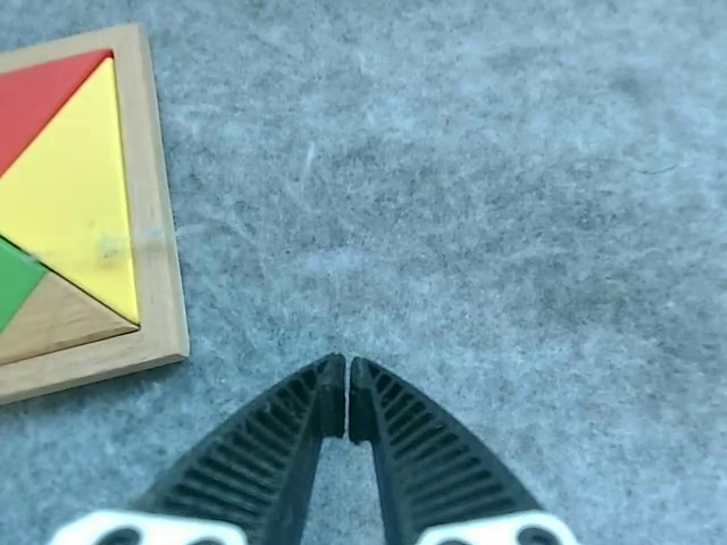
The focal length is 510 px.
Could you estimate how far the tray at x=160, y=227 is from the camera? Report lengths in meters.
0.154 m.

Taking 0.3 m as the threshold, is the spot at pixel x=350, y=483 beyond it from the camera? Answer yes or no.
No.

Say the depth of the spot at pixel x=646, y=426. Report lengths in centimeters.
13.8 cm.

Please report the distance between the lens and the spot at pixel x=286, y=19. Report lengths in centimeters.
18.4 cm.

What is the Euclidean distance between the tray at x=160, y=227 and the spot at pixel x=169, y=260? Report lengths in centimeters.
1.1 cm.

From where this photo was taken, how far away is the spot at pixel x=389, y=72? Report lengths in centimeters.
17.4 cm.

